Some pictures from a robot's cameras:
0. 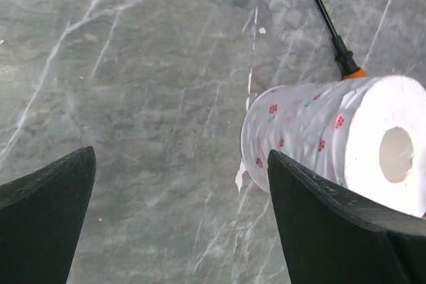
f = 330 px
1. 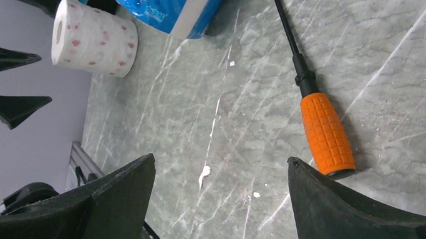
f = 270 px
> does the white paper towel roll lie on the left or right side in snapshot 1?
left
